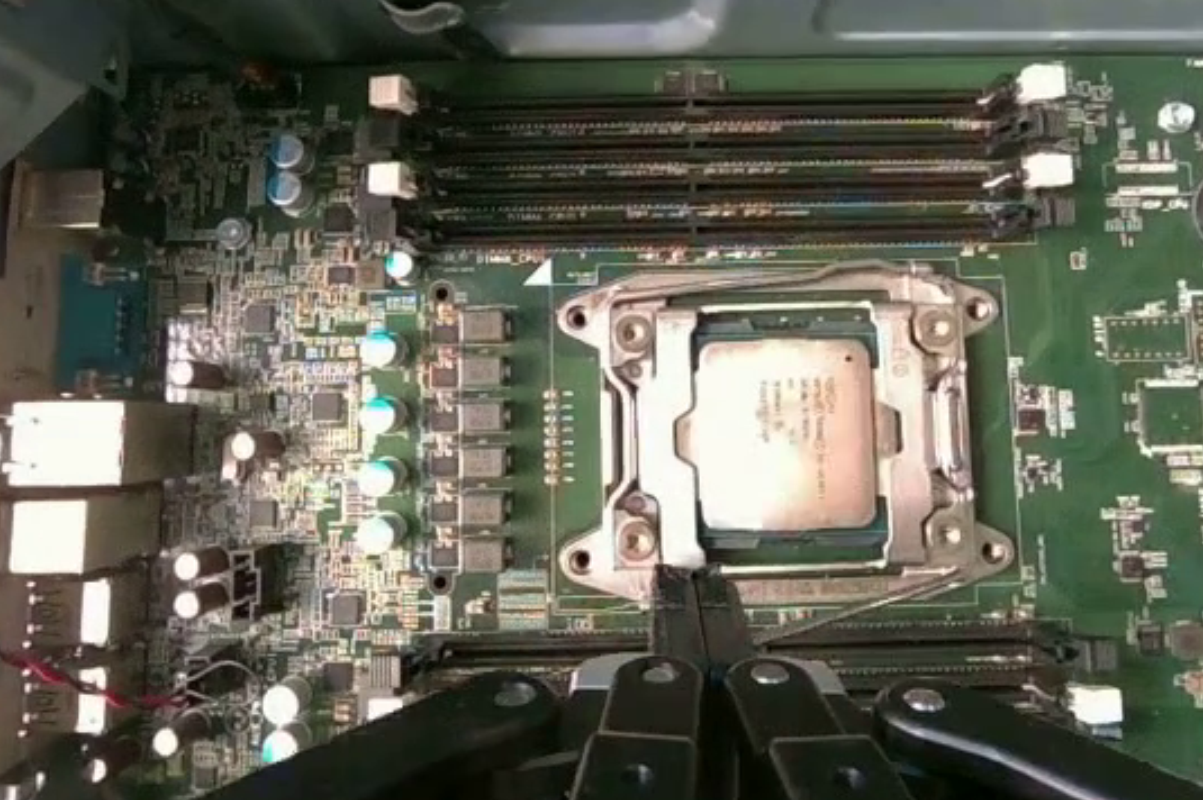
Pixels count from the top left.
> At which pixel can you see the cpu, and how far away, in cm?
788,432, 20.3 cm
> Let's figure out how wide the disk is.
Not visible.
